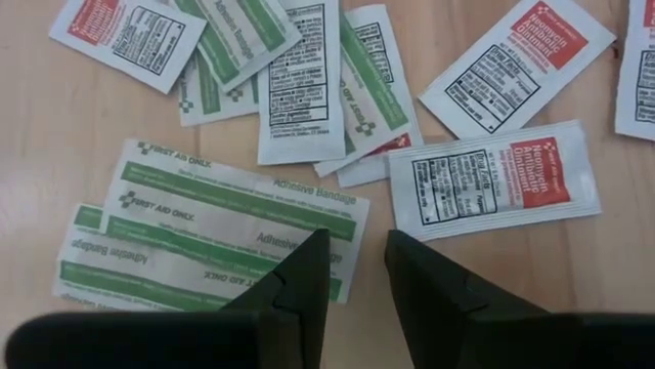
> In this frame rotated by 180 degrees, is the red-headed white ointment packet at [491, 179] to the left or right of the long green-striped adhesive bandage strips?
left
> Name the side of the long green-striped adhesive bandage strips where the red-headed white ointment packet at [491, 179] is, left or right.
right
